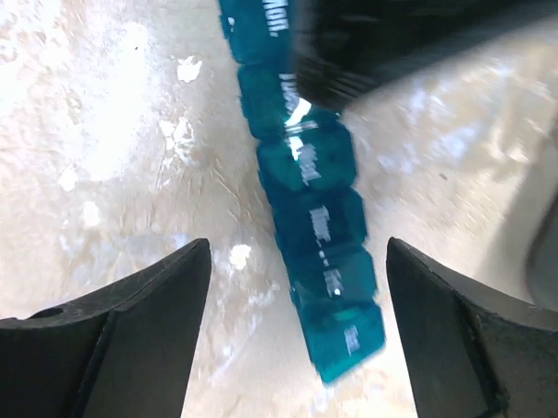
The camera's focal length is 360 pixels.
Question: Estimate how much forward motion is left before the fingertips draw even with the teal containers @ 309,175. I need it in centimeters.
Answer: 2.1 cm.

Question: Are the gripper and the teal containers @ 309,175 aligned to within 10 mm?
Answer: No.

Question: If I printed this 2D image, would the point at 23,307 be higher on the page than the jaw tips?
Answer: No.

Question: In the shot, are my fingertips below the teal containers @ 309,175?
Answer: Yes.

